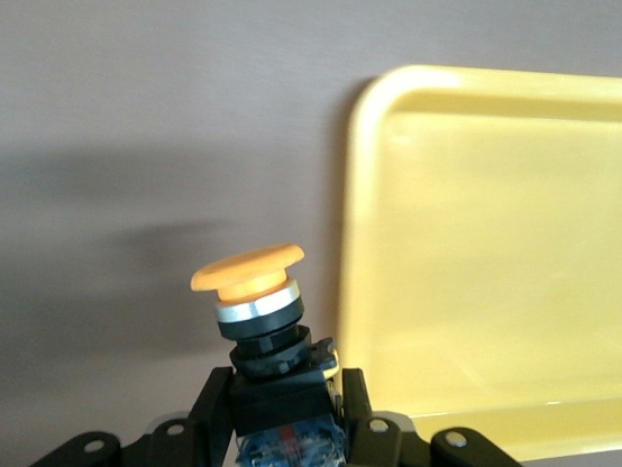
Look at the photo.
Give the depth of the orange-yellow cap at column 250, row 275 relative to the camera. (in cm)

Its depth is about 13 cm.

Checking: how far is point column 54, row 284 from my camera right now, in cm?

The camera is 25 cm from point column 54, row 284.

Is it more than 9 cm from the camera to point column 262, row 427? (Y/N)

Y

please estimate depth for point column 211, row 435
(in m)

Close to 0.12 m.

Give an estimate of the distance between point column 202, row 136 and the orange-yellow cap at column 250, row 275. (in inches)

They're about 5 in apart.

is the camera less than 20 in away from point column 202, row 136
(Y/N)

Y

